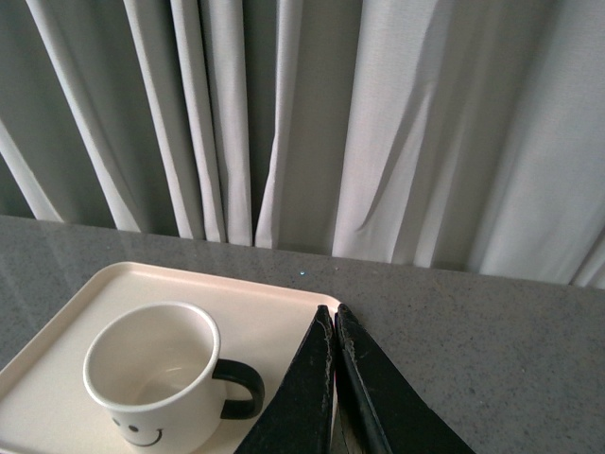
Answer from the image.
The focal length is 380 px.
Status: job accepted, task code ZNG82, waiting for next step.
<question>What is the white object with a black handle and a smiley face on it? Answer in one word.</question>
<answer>Mug</answer>
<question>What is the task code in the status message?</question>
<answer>The task code is ZNG82.</answer>
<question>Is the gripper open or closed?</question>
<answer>The gripper is closed, with its finger tips together.</answer>
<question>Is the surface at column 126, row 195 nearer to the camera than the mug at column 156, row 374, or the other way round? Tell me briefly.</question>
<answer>The mug at column 156, row 374 is in front.</answer>
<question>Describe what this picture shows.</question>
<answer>A white mug with a smiley face and a black handle sits on a pale tray on a grey speckled surface, with light curtains behind it and black gripper fingers in front.</answer>
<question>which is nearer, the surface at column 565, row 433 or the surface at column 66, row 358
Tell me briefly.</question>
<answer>The surface at column 565, row 433 is closest.</answer>
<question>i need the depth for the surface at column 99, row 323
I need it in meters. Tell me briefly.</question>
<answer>Maybe 0.398 m.</answer>
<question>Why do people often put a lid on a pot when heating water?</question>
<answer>A lid keeps the heat in, so the water boils faster.</answer>
